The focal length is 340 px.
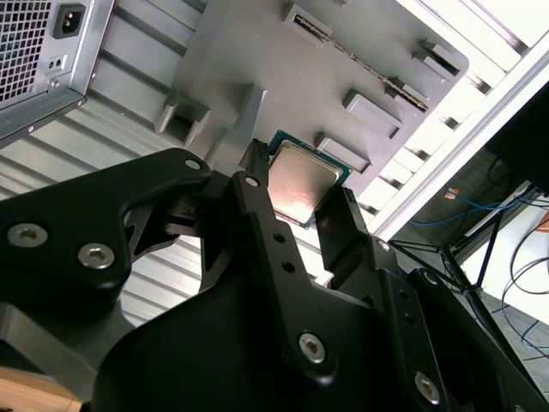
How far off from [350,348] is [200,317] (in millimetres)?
34

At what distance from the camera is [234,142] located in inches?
7.44

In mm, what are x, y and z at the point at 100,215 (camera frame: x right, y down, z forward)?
(-38, 2, 74)

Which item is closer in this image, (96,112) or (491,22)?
(491,22)

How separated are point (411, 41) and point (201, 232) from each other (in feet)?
0.870

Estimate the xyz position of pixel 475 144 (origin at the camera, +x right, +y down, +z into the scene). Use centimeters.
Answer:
(20.2, -5.9, 33.7)

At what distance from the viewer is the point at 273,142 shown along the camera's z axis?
143 millimetres

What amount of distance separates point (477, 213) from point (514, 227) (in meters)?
0.137

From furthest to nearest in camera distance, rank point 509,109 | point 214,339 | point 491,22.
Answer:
point 509,109 → point 491,22 → point 214,339

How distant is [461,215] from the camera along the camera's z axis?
54.61 inches

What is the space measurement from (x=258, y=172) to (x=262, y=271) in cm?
5.5

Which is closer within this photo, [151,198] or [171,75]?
[151,198]

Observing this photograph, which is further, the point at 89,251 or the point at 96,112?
the point at 96,112

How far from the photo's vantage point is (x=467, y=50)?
0.954 feet

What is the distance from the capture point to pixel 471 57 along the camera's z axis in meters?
0.294

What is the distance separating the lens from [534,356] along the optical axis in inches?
71.41

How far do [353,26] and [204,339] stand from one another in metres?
0.287

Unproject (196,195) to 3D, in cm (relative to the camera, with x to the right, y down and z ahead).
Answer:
(-2.4, -0.3, 10.4)

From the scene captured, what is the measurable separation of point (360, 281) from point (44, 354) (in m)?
0.082

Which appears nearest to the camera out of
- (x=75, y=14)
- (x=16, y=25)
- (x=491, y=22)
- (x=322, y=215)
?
(x=322, y=215)

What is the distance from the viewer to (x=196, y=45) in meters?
0.290

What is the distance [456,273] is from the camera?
1.217m

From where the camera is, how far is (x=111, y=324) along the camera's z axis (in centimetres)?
6.5
